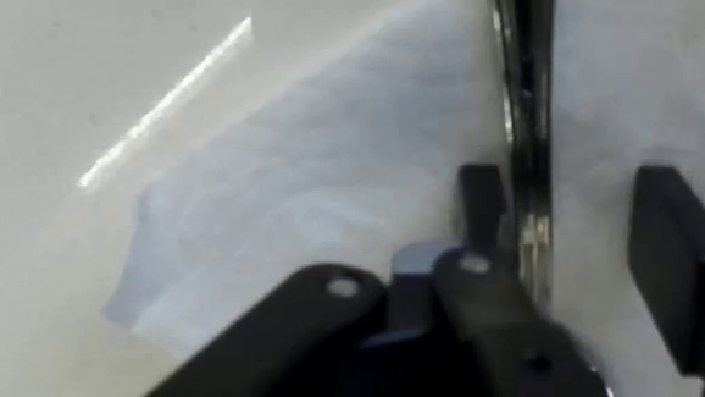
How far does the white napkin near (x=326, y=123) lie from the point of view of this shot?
Somewhere near 16.7 cm.
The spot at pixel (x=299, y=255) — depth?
About 18.2 cm from the camera.
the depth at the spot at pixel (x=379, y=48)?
About 16.0 cm.
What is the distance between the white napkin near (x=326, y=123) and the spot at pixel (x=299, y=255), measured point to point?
I'd say 3.0 cm.
